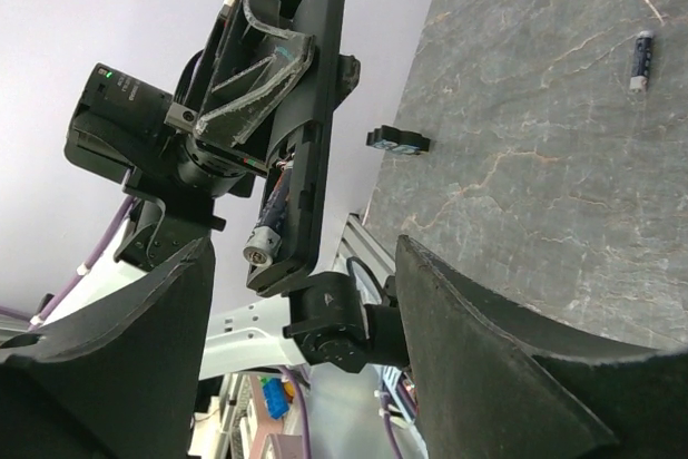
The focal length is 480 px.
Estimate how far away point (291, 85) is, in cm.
19.4
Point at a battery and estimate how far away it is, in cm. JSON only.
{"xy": [642, 41], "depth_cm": 33.3}
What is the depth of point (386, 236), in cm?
66.5
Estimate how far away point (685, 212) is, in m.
0.29
